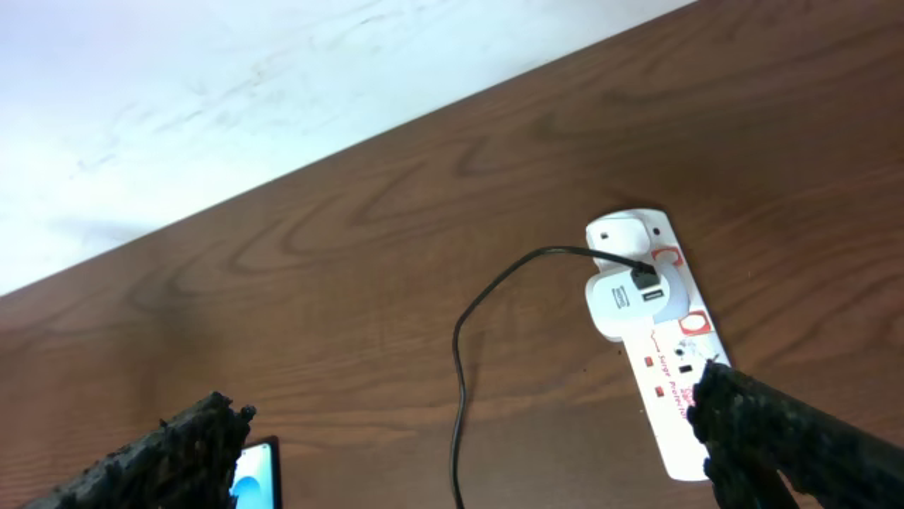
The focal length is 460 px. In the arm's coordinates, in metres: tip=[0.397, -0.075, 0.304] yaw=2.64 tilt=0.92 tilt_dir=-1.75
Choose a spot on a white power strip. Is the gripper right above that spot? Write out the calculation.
White power strip: at (654, 318)
Going straight down, the gripper lands at: (600, 453)
Gap right in the image ~ 0.052 m
Gap up in the image ~ 0.086 m
Image right, in the arm's axes = (cos(yaw), sin(yaw)) = (cos(2.64), sin(2.64)) = (-0.877, 0.481)
Image up, in the arm's axes = (-sin(yaw), cos(yaw)) = (-0.481, -0.877)
Move = gap right * image right + gap up * image up = 0.052 * (-0.877, 0.481) + 0.086 * (-0.481, -0.877) = (-0.087, -0.050) m
Goal = tip + move = (0.397, -0.075) + (-0.087, -0.050) = (0.310, -0.125) m
Distance to move = sqrt((-0.087)**2 + (-0.050)**2) = 0.100 m
Lined up (within 0.02 m)? 0.100 >= 0.02, so no
